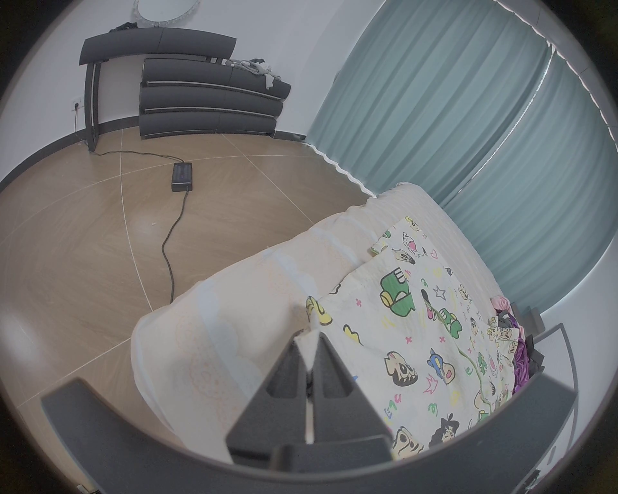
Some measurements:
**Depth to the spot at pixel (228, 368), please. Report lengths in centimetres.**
7.7 cm.

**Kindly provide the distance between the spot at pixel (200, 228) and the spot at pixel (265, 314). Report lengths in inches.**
24.9 in.

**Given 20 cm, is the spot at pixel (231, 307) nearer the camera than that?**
Yes.

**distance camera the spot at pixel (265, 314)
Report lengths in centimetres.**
11.0 cm.

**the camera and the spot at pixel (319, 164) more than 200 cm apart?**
No.

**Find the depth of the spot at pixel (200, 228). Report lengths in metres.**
0.588 m.

